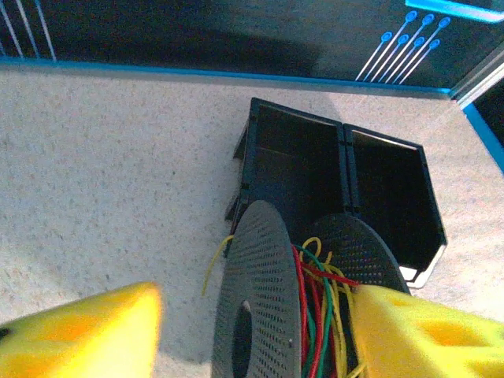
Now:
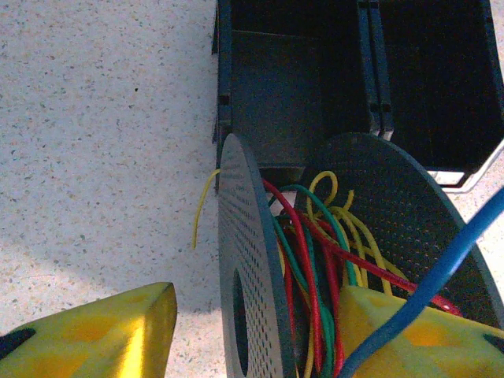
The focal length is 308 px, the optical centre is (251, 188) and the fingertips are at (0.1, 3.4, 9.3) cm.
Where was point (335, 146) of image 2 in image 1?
[319, 224]
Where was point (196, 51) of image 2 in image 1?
[222, 154]
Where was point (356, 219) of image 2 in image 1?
[334, 268]
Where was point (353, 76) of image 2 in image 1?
[334, 186]
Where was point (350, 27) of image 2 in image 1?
[333, 155]
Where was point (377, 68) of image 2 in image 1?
[350, 183]
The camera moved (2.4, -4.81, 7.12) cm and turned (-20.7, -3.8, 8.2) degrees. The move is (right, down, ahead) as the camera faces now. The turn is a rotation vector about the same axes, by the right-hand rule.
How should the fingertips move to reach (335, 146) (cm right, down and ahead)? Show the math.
Match in image 1: (319, 224)
Lens distortion: small
Without the rotation = (319, 224) rotated by (20.7, 3.8, -8.2) degrees = (340, 99)
Disparity in y = 99 - 146 = -47 px
Pixels from centre = 99 - 188 = -89 px
Depth = (focal length · move down - pixels from centre · move ahead) / disparity = (308 · (-4.81) - (-89) · 7.12) / (-47) = (-1481.48 - (-633.68)) / (-47) = -847.8 / (-47) = 18.0 cm
Right of the camera = (x - centre x) · depth / focal length = (335 - 251) · 18.0 / 308 = 4.9 cm
Down from the camera = (y - centre y) · depth / focal length = (146 - 188) · 18.0 / 308 = -2.5 cm
From the fingertips = (right, down, depth) - fingertips = (4.9, -2.5, 18.0) - (0.1, 3.4, 9.3) = (4.8, -5.9, 8.7) cm
If I closed now, would that point be between the fingertips? no
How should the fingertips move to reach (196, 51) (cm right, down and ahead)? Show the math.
Match in image 1: (222, 154)
Lens distortion: small
Without the rotation = (222, 154) rotated by (20.7, 3.8, -8.2) degrees = (227, 36)
Disparity in x = 227 - 196 = 31 px
Pixels from centre = 227 - 251 = -24 px
Depth = (focal length · move right - pixels from centre · move ahead) / disparity = (308 · 2.4 - (-24) · 7.12) / 31 = (739.2 - (-170.88)) / 31 = 910.08 / 31 = 29.4 cm
Right of the camera = (x - centre x) · depth / focal length = (196 - 251) · 29.4 / 308 = -5.2 cm
Down from the camera = (y - centre y) · depth / focal length = (51 - 188) · 29.4 / 308 = -13.1 cm
From the fingertips = (right, down, depth) - fingertips = (-5.2, -13.1, 29.4) - (0.1, 3.4, 9.3) = (-5.3, -16.5, 20.1) cm
If I closed now, would that point be between the fingertips? no
